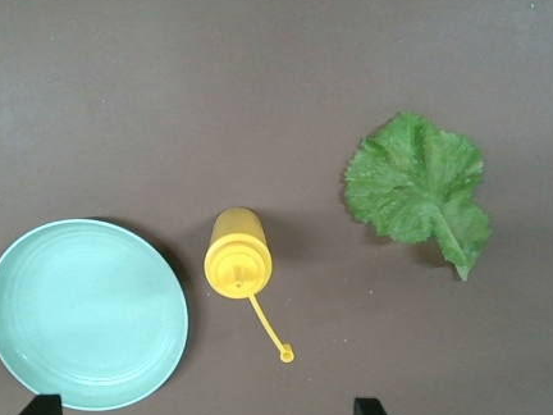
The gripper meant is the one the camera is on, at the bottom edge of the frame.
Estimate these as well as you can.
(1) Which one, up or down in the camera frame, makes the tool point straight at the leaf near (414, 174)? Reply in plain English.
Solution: I'd say up.
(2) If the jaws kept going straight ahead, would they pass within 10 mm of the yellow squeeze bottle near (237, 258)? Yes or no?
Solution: No.
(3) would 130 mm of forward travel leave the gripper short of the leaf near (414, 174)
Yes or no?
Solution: Yes.
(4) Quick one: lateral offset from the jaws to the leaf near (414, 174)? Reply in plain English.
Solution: Best guess: 171 mm to the right.
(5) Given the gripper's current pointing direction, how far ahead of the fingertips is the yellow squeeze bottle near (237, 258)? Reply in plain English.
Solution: Estimated 175 mm.
